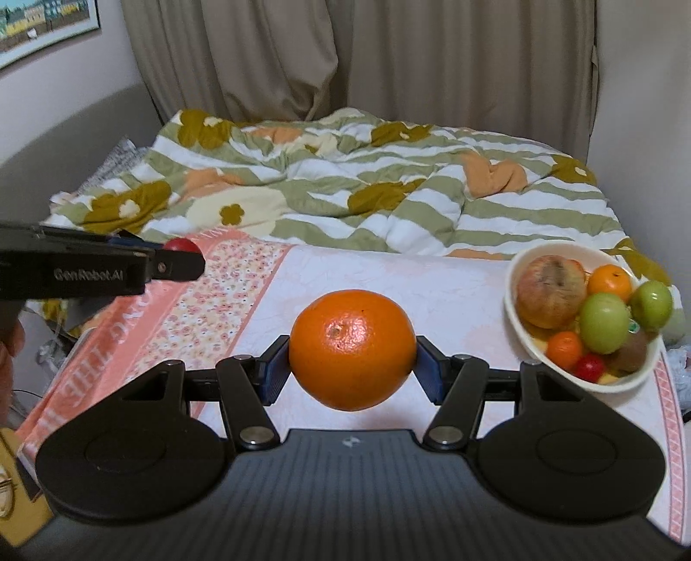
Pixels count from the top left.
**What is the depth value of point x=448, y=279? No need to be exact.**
about 35 centimeters

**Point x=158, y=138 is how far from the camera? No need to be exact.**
about 100 centimeters

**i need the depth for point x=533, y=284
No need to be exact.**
about 25 centimeters

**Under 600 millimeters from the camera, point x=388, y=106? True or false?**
false

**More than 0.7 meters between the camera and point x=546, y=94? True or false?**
true

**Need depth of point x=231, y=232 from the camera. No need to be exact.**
about 50 centimeters

